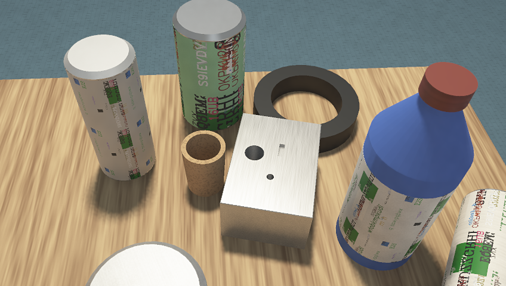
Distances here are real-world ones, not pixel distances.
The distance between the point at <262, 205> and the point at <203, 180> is 0.069 m.
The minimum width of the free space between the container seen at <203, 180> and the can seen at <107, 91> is 0.035 m.
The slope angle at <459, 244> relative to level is 65°.
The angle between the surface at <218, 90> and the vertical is 0°.
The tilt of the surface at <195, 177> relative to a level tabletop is 87°.
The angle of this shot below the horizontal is 49°.
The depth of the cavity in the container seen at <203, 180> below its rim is 0.050 m.
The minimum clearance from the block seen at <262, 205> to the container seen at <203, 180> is 0.007 m.
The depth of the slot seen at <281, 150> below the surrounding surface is 0.004 m.
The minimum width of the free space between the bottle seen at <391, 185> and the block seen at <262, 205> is 0.026 m.
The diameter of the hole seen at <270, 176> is 0.006 m.
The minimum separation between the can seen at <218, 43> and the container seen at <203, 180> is 0.043 m.
